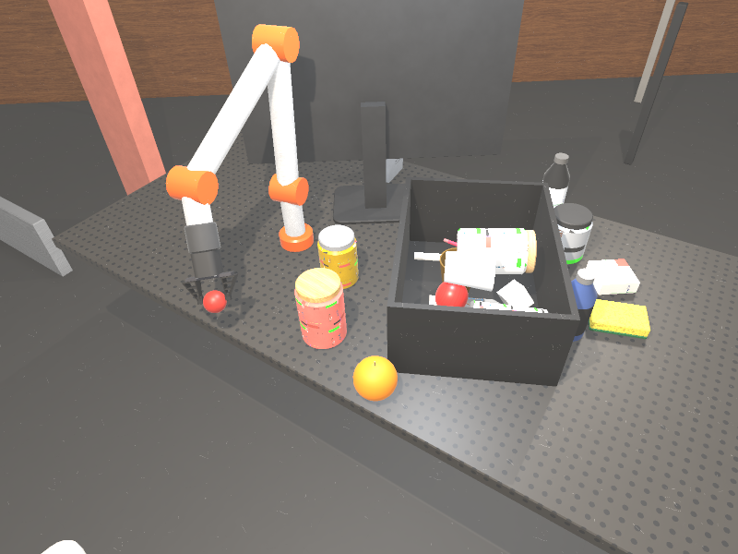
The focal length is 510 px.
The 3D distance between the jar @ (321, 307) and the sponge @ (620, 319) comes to 0.57 metres.
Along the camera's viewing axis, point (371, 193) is 1.28 metres out.
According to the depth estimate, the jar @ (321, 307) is 0.90 metres from the camera.
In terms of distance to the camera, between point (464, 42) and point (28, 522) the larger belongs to point (28, 522).
